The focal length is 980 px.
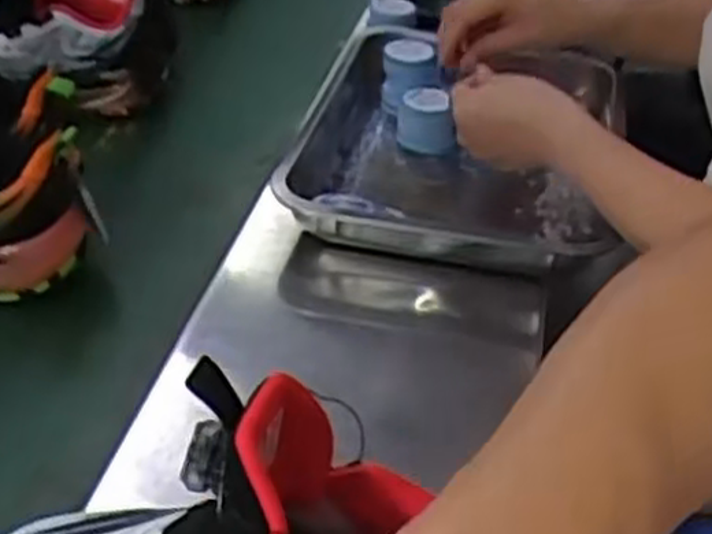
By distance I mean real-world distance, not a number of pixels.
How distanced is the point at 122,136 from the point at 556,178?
397 mm

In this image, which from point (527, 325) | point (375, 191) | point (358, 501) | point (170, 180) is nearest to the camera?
point (358, 501)

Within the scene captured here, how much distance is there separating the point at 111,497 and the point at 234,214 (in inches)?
15.81

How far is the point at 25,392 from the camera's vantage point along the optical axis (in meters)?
0.652

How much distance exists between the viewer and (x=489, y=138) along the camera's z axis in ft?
2.419

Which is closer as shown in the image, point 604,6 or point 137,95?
point 604,6

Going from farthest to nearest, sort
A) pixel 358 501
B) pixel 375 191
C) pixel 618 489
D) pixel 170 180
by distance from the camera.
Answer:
pixel 170 180, pixel 375 191, pixel 358 501, pixel 618 489

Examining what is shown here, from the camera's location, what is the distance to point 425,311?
711 millimetres

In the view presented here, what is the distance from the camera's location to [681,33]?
3.111ft

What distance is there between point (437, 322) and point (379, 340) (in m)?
0.044

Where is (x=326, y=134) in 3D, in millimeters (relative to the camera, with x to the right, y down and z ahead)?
(-25, -117, 874)

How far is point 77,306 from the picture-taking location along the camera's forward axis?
0.736 m

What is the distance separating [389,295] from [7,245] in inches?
10.60

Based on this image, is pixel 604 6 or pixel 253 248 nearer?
pixel 253 248

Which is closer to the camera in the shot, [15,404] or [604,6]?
[15,404]

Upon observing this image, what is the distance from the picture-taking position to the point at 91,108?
906mm

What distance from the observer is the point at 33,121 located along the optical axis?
753 millimetres

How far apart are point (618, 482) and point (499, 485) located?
0.118ft

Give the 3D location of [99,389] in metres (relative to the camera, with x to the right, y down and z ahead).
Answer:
(-0.166, 0.080, 0.654)

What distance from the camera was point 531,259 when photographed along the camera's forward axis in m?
0.683

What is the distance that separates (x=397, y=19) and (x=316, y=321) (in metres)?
0.383

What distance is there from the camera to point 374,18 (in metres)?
0.957

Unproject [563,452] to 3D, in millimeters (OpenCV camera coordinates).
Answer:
(64, 57, 299)
